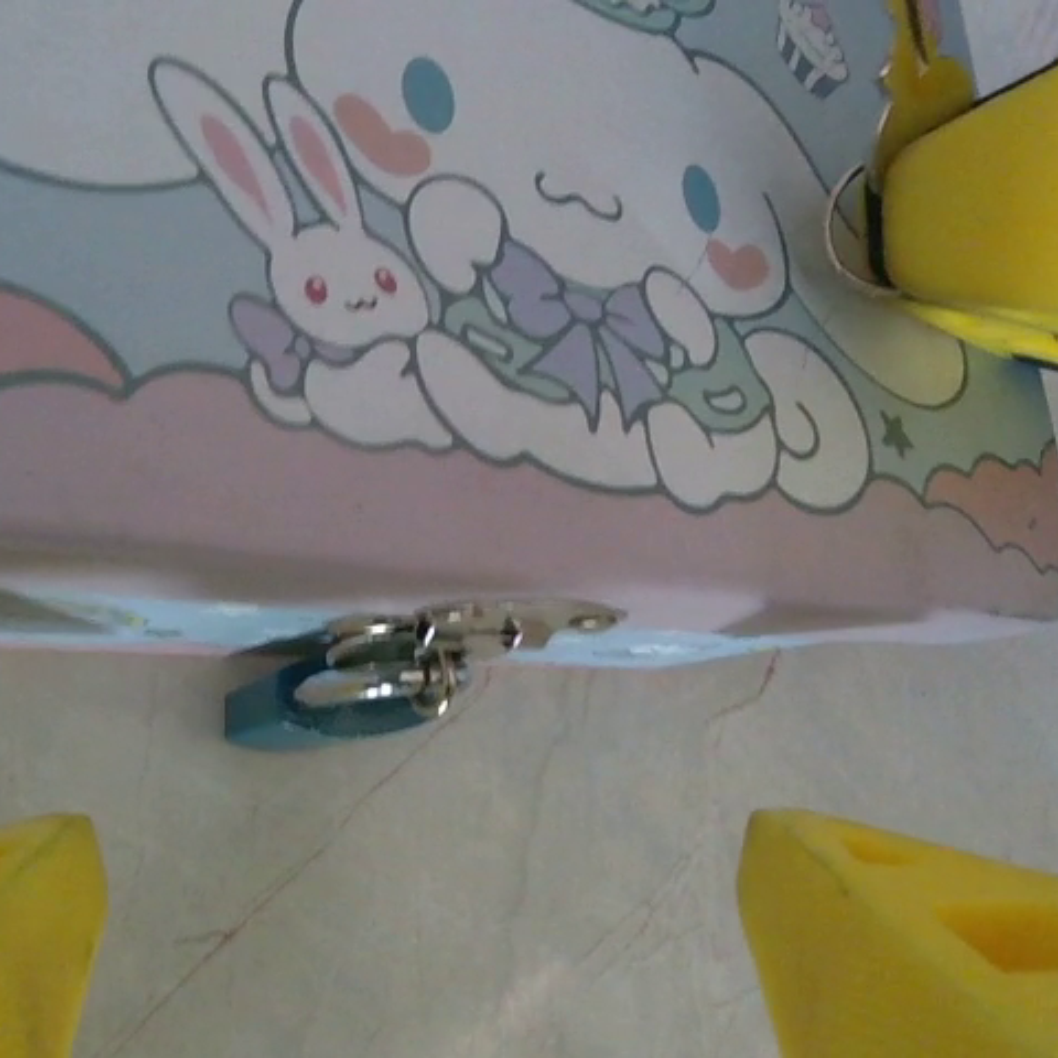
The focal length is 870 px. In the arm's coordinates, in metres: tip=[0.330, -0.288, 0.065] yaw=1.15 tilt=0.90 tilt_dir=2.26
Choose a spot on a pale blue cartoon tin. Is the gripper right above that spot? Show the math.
Pale blue cartoon tin: at (54, 265)
Going straight down, the gripper lands at: (275, 850)
Gap right in the image ≈ -0.045 m
Gap up in the image ≈ 0.040 m
Image right, in the arm's axes = (cos(yaw), sin(yaw)) = (cos(1.15), sin(1.15)) = (0.408, 0.913)
Image up, in the arm's axes = (-sin(yaw), cos(yaw)) = (-0.913, 0.408)
Move = gap right * image right + gap up * image up = -0.045 * (0.408, 0.913) + 0.040 * (-0.913, 0.408) = (-0.055, -0.025) m
Goal = tip + move = (0.330, -0.288) + (-0.055, -0.025) = (0.275, -0.313) m
Distance to move = sqrt((-0.055)^2 + (-0.025)^2) = 0.060 m
Lined up (within 0.02 m)? 0.060 >= 0.02, so no
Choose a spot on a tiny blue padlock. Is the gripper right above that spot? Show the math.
Tiny blue padlock: at (298, 706)
Going straight down, the gripper lands at: (275, 850)
Gap right in the image ≈ -0.009 m, after correcting for the viewing angle (in raw pixels, the point is right of the landing spot)
Gap up in the image ≈ 0.018 m
Image right, in the arm's axes = (cos(yaw), sin(yaw)) = (cos(1.15), sin(1.15)) = (0.408, 0.913)
Image up, in the arm's axes = (-sin(yaw), cos(yaw)) = (-0.913, 0.408)
Move = gap right * image right + gap up * image up = -0.009 * (0.408, 0.913) + 0.018 * (-0.913, 0.408) = (-0.020, -0.001) m
Goal = tip + move = (0.330, -0.288) + (-0.020, -0.001) = (0.310, -0.289) m
Distance to move = sqrt((-0.020)^2 + (-0.001)^2) = 0.02002 m
Lined up (within 0.02 m)? 0.02002 >= 0.02, so no
